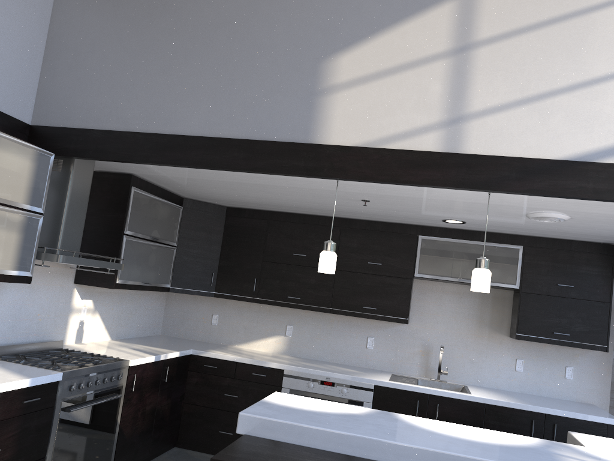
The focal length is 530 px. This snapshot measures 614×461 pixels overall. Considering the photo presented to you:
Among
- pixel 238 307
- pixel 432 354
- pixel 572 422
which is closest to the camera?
pixel 572 422

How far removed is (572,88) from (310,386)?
3.03 metres

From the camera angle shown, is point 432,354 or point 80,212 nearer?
point 80,212

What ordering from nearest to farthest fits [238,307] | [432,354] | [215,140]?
1. [215,140]
2. [432,354]
3. [238,307]

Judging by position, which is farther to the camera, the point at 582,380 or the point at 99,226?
the point at 582,380

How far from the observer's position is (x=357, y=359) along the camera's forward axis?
5188 mm

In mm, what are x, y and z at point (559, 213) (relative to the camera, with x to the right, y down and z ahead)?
(1716, -168, 3609)

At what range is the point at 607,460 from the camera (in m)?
2.43

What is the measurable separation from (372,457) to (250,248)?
3171 mm

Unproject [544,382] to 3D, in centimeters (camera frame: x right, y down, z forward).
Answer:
(215, 129, 481)

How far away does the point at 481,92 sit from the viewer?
2940mm

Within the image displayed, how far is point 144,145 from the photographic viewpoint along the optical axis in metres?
3.32

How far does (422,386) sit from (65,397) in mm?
2720

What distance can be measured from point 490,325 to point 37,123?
4104 mm

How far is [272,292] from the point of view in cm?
511

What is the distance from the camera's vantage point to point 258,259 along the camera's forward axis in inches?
204

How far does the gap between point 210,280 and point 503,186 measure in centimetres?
319

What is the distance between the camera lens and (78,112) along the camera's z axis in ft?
11.4

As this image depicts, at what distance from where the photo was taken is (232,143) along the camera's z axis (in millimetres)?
3193

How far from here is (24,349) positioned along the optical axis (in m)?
3.59

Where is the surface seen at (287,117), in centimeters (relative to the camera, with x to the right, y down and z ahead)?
(-12, -72, 317)

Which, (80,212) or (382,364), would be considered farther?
(382,364)

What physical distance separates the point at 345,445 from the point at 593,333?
10.2 ft
